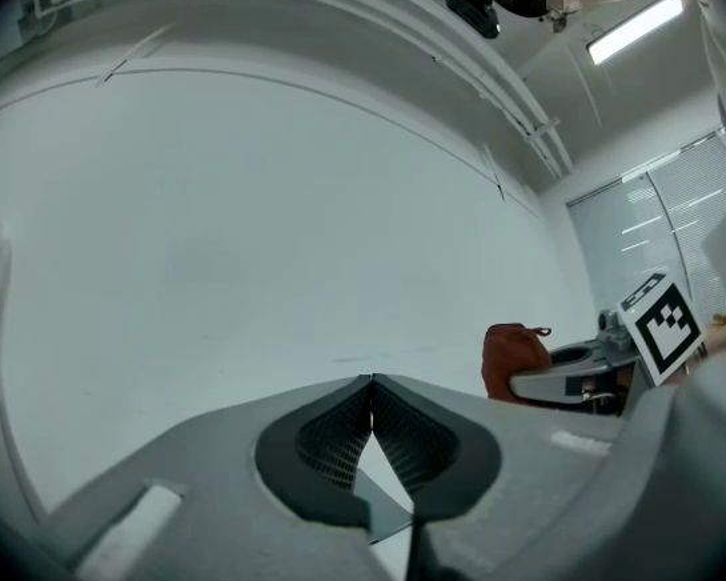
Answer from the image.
### What's the distance from my viewpoint to the rust-red knitted cloth at column 510, row 355? Use a full sentence.
The photo places the rust-red knitted cloth at column 510, row 355 at a depth of 18.1 centimetres.

### Need depth of the plain white wall at column 285, row 232 from the camera. Use a full sentence.
As far as I can tell, the plain white wall at column 285, row 232 is 53.0 centimetres from the camera.

### As seen in the photo, which lies farther from the camera: point column 335, row 123 or point column 426, row 144? Use a full sentence.
Measured from the camera, the farther of point column 335, row 123 and point column 426, row 144 is point column 426, row 144.

### Compare point column 422, row 97 with point column 529, row 188: which one is closer to the camera? Use a full sentence.
Of point column 422, row 97 and point column 529, row 188, the shallower in depth is point column 422, row 97.

### Quick check: how far is the plain white wall at column 285, row 232 from the rust-red knitted cloth at column 510, row 355? Use a full sentence.
A straight line from the plain white wall at column 285, row 232 to the rust-red knitted cloth at column 510, row 355 would be 56.1 centimetres long.

### Which is the more distant of point column 556, row 304 and point column 389, row 373? Use a full sentence.
In this photo, of point column 556, row 304 and point column 389, row 373, the more distant one is point column 556, row 304.

